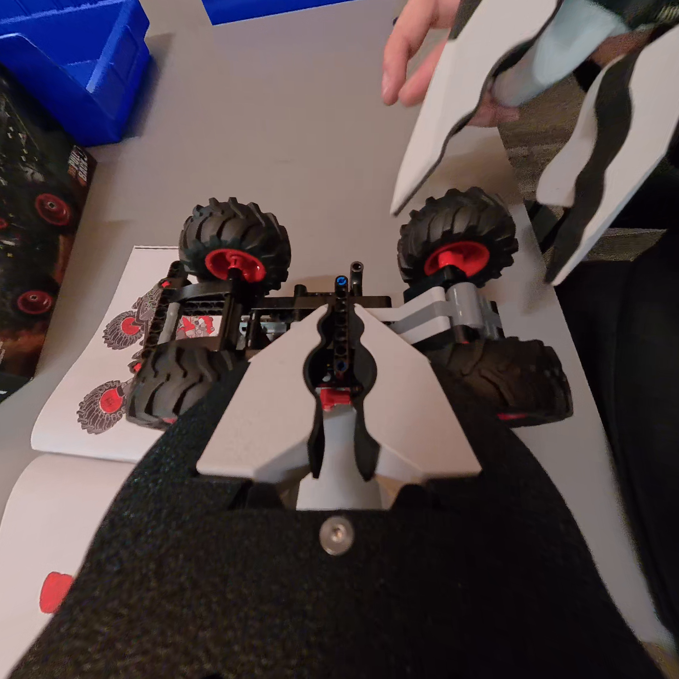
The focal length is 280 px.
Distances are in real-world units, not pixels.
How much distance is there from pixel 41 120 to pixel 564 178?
1.452 feet

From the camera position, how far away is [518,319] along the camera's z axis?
8.46 inches

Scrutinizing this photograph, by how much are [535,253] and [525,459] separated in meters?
0.225

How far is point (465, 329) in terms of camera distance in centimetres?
12.3

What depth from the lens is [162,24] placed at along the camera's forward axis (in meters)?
0.436

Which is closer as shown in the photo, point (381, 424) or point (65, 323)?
point (381, 424)

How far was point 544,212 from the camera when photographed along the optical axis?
0.435 metres

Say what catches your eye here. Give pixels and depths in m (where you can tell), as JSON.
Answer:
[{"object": "open instruction booklet", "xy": [92, 367], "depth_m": 0.229}, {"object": "black holed beam", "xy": [341, 331], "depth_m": 0.138}, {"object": "lego truck chassis", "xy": [315, 305]}, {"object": "dark set box", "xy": [29, 227], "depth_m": 0.252}]

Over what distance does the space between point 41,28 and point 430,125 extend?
602mm

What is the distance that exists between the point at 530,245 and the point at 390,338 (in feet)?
0.666

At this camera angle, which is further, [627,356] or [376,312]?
[627,356]

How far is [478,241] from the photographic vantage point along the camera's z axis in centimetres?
12.7

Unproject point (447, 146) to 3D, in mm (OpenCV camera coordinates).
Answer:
(108, -192, 284)

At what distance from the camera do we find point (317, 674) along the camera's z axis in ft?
0.120

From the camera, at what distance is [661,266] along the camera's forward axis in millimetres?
191

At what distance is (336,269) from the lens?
24.8 cm

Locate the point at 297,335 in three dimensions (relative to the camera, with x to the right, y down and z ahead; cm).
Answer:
(-1.6, -0.1, 11.1)

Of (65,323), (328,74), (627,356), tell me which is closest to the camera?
(627,356)
